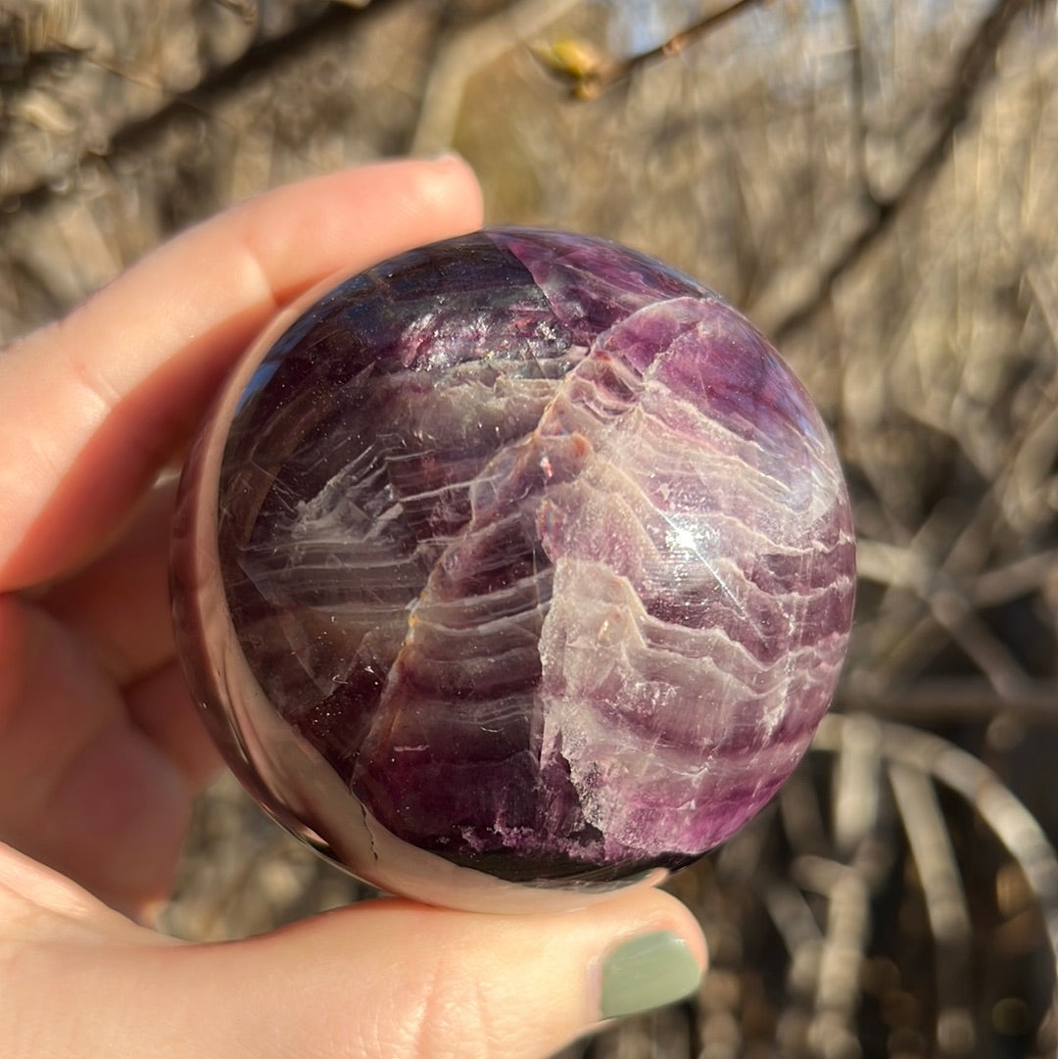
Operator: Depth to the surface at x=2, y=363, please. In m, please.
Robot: About 0.209 m.
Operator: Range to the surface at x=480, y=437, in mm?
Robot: About 150 mm.
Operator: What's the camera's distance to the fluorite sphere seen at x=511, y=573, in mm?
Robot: About 147 mm.
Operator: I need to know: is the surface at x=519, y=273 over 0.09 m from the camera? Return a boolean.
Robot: True
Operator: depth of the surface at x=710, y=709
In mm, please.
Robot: About 153 mm.
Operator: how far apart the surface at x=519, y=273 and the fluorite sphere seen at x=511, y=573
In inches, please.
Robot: About 1.4 in.
